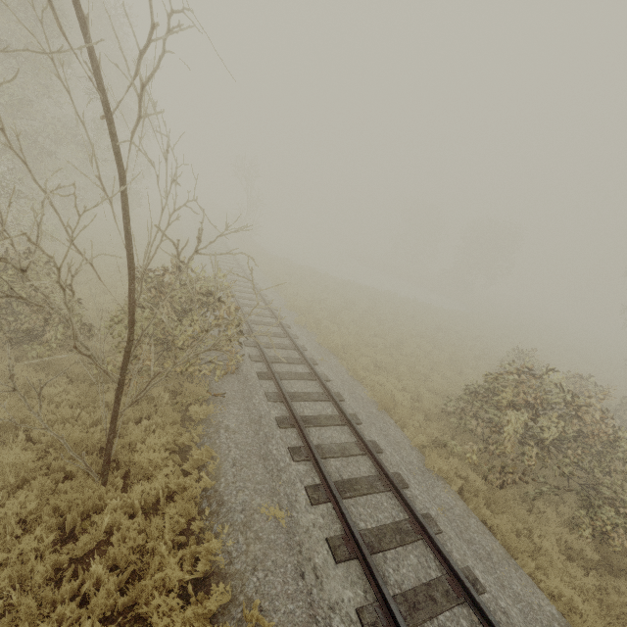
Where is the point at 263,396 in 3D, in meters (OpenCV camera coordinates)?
(-1.40, 2.30, 8.70)

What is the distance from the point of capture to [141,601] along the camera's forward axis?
425 cm

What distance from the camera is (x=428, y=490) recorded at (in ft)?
24.4

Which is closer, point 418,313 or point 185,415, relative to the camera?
point 185,415

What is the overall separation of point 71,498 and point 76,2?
6538mm

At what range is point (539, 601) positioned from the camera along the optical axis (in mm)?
5707

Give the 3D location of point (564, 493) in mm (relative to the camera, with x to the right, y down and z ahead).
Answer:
(7634, 5461, 9523)

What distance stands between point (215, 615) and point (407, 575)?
10.1ft

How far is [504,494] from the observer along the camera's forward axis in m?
7.88

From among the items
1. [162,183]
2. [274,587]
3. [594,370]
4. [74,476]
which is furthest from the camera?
[162,183]

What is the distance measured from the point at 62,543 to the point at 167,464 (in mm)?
1920

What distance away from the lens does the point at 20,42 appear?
1035 cm

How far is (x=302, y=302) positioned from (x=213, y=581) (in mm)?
13673

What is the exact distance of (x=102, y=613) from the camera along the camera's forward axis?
412 cm

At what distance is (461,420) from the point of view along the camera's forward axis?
1028 cm

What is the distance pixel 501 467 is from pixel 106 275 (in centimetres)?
1671

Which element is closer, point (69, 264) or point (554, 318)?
point (69, 264)

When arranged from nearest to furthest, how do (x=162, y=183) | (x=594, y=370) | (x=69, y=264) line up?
(x=69, y=264) → (x=594, y=370) → (x=162, y=183)

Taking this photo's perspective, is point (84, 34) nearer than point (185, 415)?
Yes

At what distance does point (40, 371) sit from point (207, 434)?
4.16 metres

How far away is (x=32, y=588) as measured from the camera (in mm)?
3986
